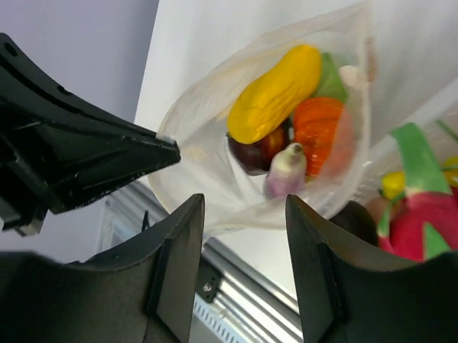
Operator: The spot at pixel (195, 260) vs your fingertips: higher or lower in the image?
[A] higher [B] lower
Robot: B
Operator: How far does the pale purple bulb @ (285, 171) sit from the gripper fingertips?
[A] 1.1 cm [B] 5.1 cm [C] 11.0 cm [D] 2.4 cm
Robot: C
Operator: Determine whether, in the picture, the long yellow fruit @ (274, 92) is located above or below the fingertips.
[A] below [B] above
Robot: B
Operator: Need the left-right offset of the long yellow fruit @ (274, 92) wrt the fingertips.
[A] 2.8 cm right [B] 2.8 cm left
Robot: A
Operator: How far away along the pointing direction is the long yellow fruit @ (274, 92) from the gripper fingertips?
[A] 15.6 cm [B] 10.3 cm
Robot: A
